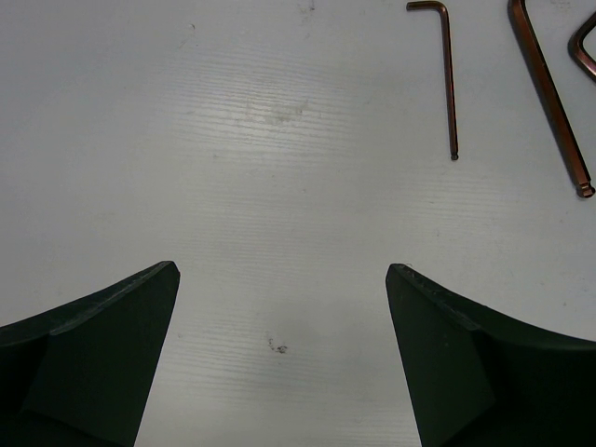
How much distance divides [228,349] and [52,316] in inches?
8.70

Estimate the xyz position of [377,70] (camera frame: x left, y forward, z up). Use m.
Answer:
(-0.065, 0.287, 0.126)

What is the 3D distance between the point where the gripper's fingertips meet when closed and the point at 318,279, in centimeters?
14.7

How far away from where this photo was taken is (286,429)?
29.7 cm

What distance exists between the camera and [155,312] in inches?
5.03

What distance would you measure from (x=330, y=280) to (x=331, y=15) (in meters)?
0.211

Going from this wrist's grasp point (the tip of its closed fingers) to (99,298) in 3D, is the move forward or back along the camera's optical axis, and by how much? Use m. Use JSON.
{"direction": "back", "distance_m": 0.048}

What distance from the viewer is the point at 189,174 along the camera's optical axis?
291 millimetres

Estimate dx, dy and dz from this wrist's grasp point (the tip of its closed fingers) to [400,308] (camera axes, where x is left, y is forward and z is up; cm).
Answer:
(-4.4, -1.8, -1.2)

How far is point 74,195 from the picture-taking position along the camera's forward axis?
0.293 metres

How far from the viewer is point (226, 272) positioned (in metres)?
0.293

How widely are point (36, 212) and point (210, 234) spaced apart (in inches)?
5.69

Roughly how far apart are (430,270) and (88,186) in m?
0.285

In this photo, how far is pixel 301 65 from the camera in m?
0.288

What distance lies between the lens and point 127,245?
0.294m

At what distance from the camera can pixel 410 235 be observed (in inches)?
11.44

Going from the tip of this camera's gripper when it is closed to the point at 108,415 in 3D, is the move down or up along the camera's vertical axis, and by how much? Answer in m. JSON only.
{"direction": "down", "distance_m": 0.033}

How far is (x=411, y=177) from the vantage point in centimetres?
28.9

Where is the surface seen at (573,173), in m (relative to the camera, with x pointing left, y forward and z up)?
(-0.220, 0.284, 0.044)

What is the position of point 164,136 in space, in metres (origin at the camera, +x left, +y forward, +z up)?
(0.105, 0.291, 0.075)

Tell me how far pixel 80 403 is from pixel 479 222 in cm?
28.9

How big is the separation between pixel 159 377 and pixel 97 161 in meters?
0.183
